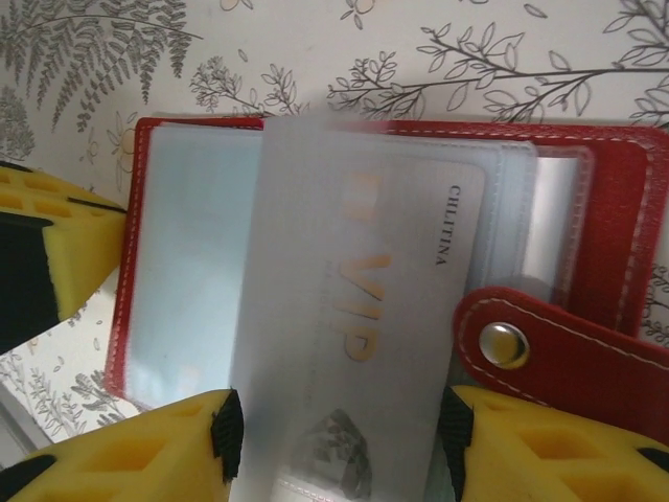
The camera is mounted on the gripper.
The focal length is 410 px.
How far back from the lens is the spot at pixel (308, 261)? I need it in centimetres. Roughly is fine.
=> 10
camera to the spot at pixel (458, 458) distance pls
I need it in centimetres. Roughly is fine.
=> 8
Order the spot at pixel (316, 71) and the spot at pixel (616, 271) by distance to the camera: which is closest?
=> spot at pixel (616, 271)
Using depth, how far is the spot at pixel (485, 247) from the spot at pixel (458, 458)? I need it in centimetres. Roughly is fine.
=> 4
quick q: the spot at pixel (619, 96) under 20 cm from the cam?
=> Yep
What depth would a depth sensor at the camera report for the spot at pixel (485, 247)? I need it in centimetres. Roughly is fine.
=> 9
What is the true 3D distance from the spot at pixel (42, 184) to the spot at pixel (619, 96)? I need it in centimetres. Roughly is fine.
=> 17
